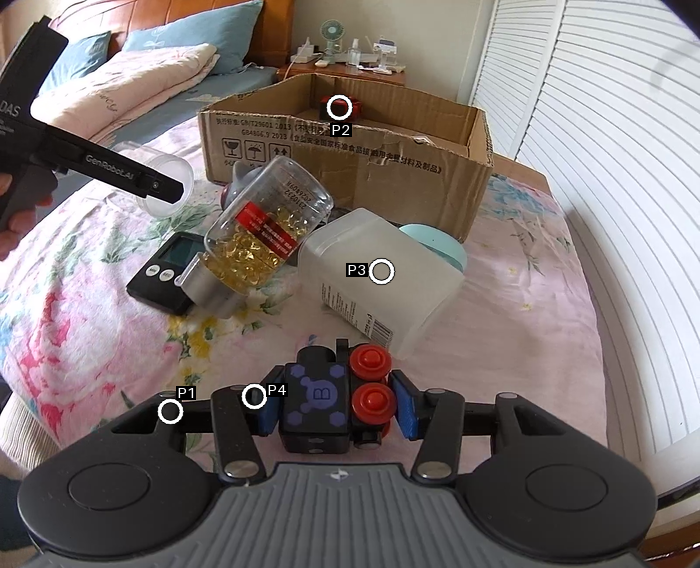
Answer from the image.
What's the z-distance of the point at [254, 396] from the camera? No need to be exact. Around 0.10 m.
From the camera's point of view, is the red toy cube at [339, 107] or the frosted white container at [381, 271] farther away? The red toy cube, I'd say.
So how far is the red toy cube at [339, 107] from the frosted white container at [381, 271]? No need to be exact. About 0.31 m.
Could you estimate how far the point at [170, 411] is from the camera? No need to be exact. 0.08 m, roughly.
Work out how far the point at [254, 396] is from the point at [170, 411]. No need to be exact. 0.03 m or so.
